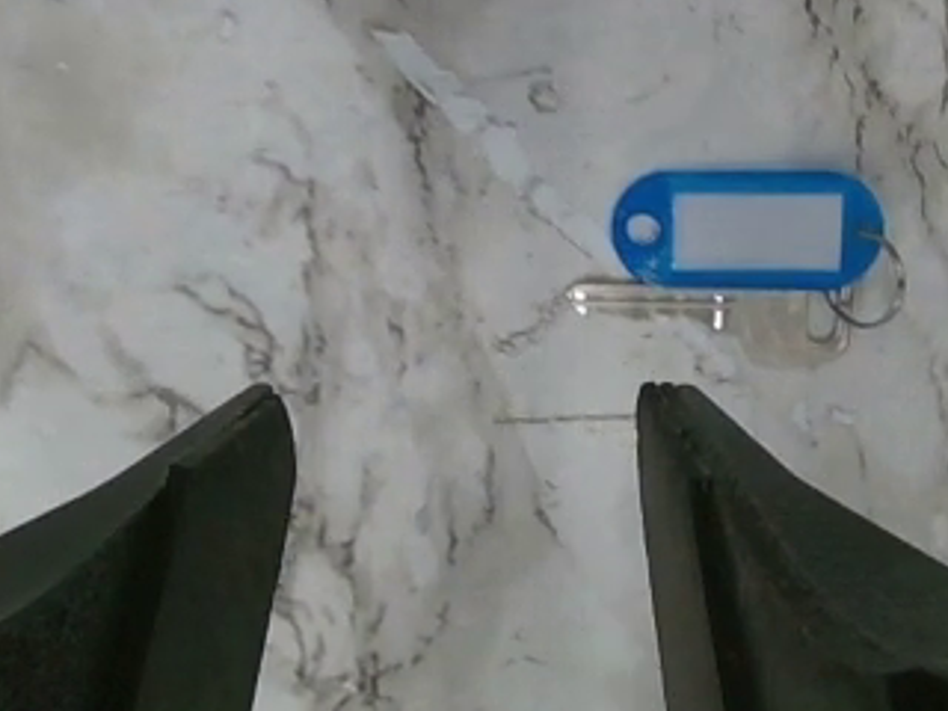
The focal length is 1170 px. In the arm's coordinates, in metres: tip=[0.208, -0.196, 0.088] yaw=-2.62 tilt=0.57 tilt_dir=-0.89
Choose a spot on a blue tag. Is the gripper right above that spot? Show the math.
Blue tag: at (718, 229)
Spot straight below the gripper: (519, 246)
Error right in the image ≈ 0.036 m
Error up in the image ≈ 0.005 m
Image right, in the arm's axes = (cos(yaw), sin(yaw)) = (cos(-2.62), sin(-2.62)) = (-0.867, -0.498)
Image up, in the arm's axes = (-sin(yaw), cos(yaw)) = (0.498, -0.867)
Move = error right × image right + error up × image up = 0.036 × (-0.867, -0.498) + 0.005 × (0.498, -0.867) = (-0.029, -0.022) m
New position = tip + move = (0.208, -0.196) + (-0.029, -0.022) = (0.179, -0.218) m
Distance to move = √((-0.029)² + (-0.022)²) = 0.036 m
Lined up (within 0.02 m)? 0.036 ≥ 0.02, so no
